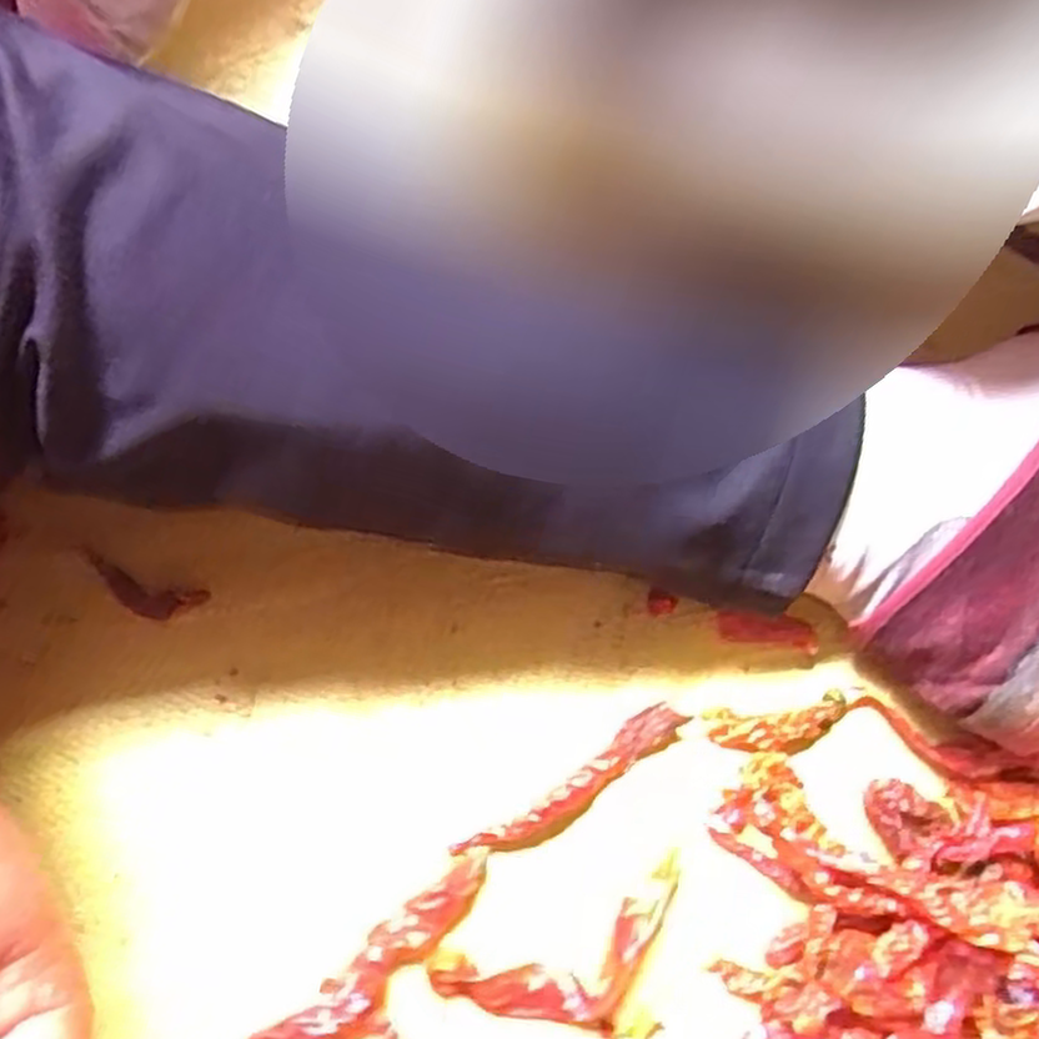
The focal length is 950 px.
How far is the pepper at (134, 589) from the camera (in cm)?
34.5
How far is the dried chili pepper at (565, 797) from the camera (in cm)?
33.0
